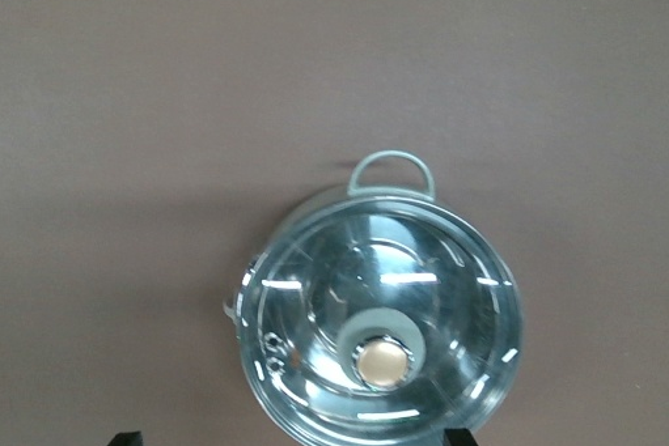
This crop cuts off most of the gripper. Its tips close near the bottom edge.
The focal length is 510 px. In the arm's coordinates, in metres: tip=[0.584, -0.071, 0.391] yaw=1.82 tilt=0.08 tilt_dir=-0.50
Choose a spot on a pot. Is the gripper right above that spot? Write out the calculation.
Pot: pixel (381, 330)
Where the gripper would land: (333, 252)
Gap right in the image ≈ 0.042 m
Gap up in the image ≈ -0.038 m
Image right, in the arm's axes = (cos(yaw), sin(yaw)) = (cos(1.82), sin(1.82)) = (-0.247, 0.969)
Image up, in the arm's axes = (-sin(yaw), cos(yaw)) = (-0.969, -0.247)
Move = gap right · image right + gap up · image up = 0.042 · (-0.247, 0.969) + (-0.038) · (-0.969, -0.247) = (0.026, 0.050) m
Goal = tip + move = (0.584, -0.071) + (0.026, 0.050) = (0.610, -0.021) m
Length of the move = √(0.026² + 0.050²) = 0.056 m
Lined up (within 0.02 m)? 0.056 ≥ 0.02, so no
